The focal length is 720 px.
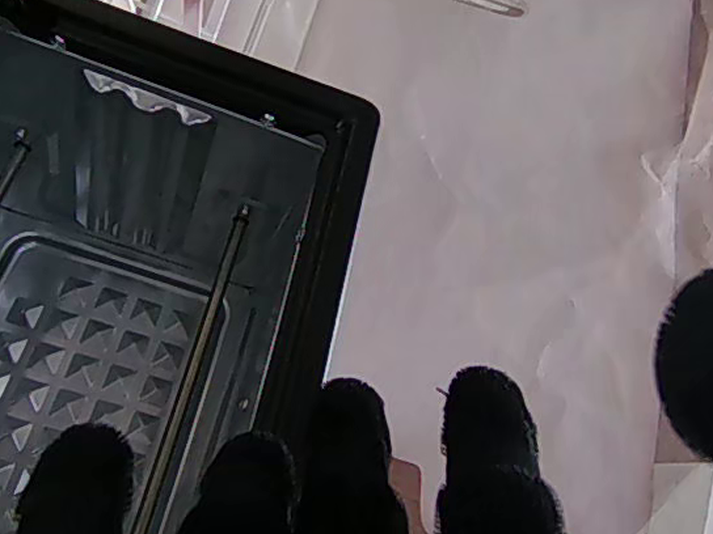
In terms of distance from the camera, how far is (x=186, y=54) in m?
0.28

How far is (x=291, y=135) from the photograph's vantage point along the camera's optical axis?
11.84 inches

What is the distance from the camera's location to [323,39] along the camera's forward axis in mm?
751

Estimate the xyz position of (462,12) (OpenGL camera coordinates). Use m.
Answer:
(0.121, 0.294, -0.802)

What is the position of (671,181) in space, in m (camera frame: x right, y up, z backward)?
(0.353, 0.097, -0.791)

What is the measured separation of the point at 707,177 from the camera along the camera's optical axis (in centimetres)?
80.1

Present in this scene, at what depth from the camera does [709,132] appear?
81.6 cm

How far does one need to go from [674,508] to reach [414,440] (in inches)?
10.68

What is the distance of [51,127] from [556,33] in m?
0.66

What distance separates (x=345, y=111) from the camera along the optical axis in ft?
0.96

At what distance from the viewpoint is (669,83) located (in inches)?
32.60

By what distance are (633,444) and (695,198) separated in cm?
28.4

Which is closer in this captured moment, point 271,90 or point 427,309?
point 271,90

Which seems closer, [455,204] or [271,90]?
[271,90]

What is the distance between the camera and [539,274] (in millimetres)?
724

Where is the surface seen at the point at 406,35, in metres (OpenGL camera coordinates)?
(0.056, 0.257, -0.777)

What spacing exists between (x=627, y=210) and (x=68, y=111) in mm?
621

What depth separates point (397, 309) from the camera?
673mm

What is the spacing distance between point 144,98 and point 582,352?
0.54 metres

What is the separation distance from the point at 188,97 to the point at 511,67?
0.58 m
